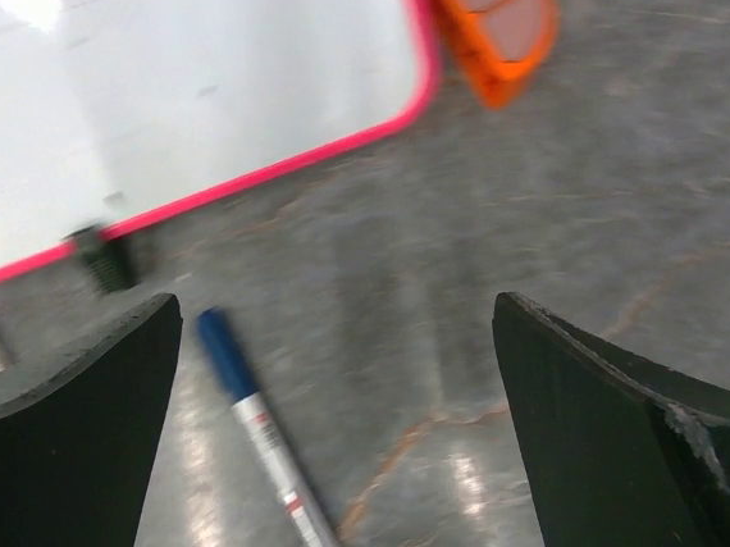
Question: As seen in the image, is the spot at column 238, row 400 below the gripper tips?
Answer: Yes.

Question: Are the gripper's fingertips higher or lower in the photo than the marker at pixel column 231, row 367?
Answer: The gripper's fingertips are higher in the photo.

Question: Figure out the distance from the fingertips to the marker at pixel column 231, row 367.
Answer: My estimate: 105 millimetres.

